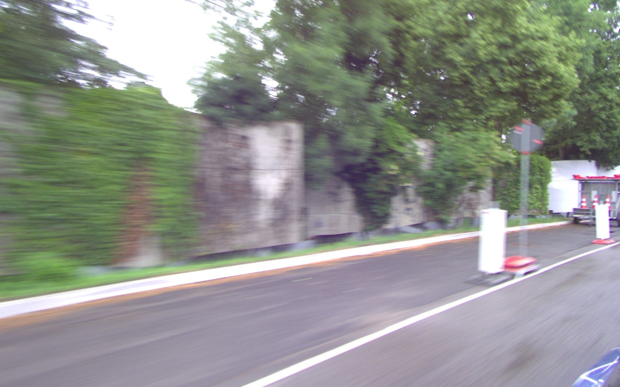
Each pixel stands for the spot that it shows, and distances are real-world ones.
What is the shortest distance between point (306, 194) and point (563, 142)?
1038 inches

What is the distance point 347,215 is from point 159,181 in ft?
29.9

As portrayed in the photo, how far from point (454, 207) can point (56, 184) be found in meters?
16.5

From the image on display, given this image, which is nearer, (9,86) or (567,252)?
(9,86)

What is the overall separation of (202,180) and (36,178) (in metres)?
4.04

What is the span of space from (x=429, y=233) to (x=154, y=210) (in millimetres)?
9122

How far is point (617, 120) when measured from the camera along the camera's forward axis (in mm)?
27067

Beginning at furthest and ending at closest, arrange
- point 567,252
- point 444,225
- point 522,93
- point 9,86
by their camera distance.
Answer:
point 522,93 → point 444,225 → point 567,252 → point 9,86

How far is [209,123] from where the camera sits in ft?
36.1

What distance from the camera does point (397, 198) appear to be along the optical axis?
15.6 meters

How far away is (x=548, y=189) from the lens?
25.1 meters

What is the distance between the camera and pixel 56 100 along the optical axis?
26.3ft

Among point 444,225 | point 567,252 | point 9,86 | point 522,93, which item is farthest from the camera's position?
point 522,93

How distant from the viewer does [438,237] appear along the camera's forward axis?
40.7 ft

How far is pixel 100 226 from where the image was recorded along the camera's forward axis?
8.11m

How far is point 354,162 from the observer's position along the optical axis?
1580 cm

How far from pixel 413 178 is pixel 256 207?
20.4 feet

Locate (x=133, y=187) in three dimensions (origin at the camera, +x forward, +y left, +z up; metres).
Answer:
(8.37, 4.01, 0.14)

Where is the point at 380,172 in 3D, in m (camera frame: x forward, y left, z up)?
(14.70, -2.71, 0.80)

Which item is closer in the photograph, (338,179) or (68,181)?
(68,181)

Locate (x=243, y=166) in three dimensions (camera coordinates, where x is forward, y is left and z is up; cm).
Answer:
(1169, 207, 81)

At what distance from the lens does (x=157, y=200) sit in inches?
321

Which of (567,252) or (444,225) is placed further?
(444,225)
